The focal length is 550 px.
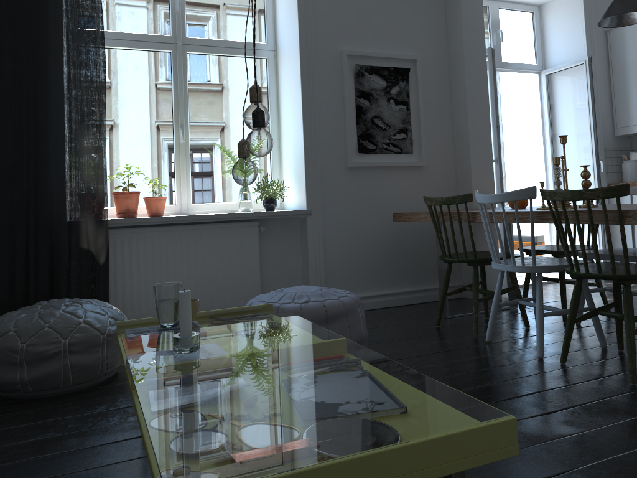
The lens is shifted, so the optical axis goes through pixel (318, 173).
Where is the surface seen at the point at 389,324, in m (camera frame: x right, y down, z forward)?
(0.46, 0.98, 3.57)

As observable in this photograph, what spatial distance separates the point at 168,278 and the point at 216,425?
20.6 feet

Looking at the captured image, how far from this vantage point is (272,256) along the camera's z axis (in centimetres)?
396

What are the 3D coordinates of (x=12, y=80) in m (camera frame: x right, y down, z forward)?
(-1.77, -0.54, 3.17)

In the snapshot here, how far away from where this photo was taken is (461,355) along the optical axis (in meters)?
2.78

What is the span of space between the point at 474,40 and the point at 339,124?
4.40 ft

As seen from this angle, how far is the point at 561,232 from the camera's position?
8.37 feet

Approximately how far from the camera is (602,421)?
191cm

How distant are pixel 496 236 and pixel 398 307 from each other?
0.98 metres

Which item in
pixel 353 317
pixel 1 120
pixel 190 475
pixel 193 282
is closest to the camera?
pixel 353 317

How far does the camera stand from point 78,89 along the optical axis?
331cm

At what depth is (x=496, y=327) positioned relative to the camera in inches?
133

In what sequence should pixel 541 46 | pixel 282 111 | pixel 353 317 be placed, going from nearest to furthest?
pixel 353 317
pixel 282 111
pixel 541 46

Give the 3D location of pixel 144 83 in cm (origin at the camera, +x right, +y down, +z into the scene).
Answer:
(-129, -67, 406)

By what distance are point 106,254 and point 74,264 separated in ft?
0.61

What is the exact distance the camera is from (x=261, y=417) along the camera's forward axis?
872 cm

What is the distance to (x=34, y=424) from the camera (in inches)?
83.1

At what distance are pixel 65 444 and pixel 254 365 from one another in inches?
257

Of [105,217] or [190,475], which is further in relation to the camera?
[190,475]

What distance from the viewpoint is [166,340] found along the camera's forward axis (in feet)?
26.0

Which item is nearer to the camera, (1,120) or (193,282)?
(1,120)

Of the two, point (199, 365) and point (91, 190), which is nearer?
point (91, 190)

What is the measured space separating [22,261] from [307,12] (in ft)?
8.26
